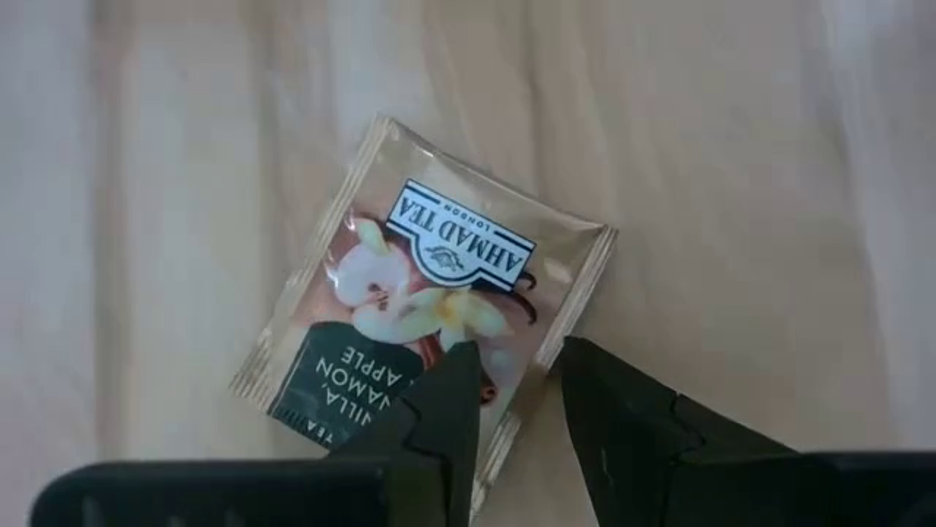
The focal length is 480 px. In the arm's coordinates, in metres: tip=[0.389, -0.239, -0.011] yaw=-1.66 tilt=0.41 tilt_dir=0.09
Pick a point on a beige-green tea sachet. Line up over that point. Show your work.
Beige-green tea sachet: pixel (417, 286)
Spot straight below the gripper: (515, 350)
Error right in the picture ≈ -0.021 m
Error up in the picture ≈ 0.015 m
Picture right, in the arm's axes = (cos(yaw), sin(yaw)) = (cos(-1.66), sin(-1.66)) = (-0.089, -0.996)
Picture up, in the arm's axes = (-sin(yaw), cos(yaw)) = (0.996, -0.089)
Move = error right * picture right + error up * picture up = -0.021 * (-0.089, -0.996) + 0.015 * (0.996, -0.089) = (0.017, 0.020) m
New position = tip + move = (0.389, -0.239) + (0.017, 0.020) = (0.406, -0.219) m
Distance to move = sqrt(0.017^2 + 0.020^2) = 0.026 m
Lined up before moving (within 0.02 m)? 0.026 >= 0.02, so no
